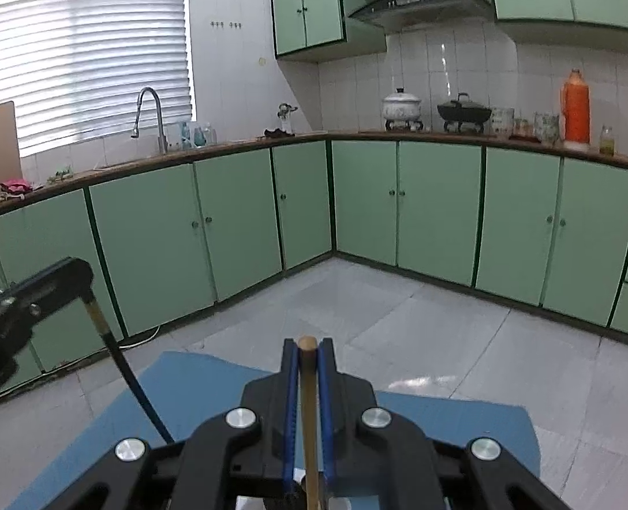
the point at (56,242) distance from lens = 1.1 m.
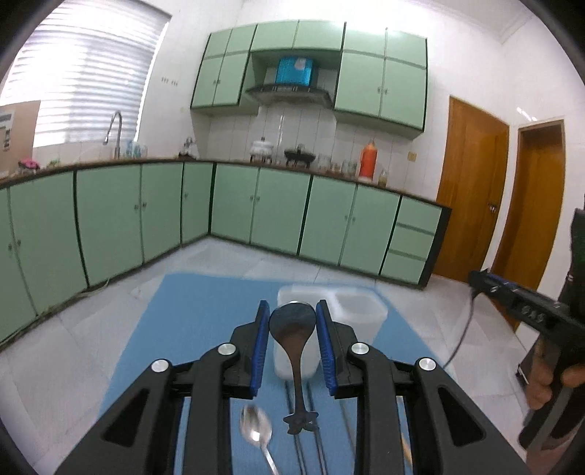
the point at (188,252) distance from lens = 1.8 m.
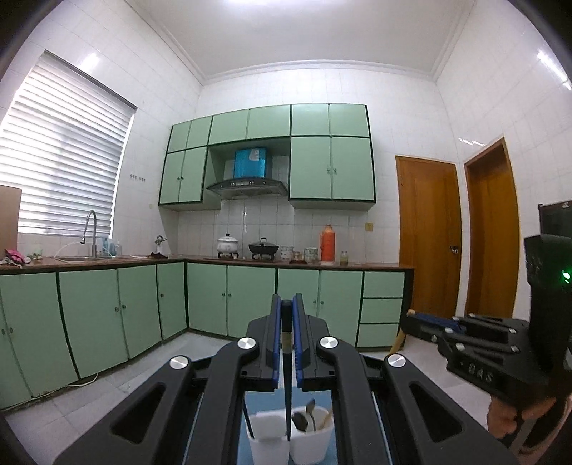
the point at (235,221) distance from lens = 2.5 m.
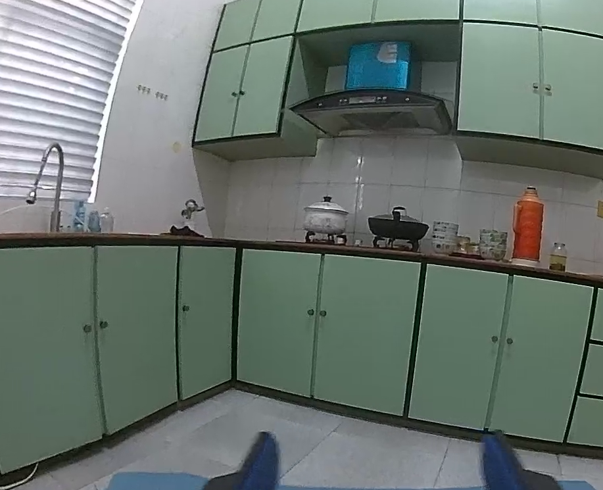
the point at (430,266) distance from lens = 1.6 m.
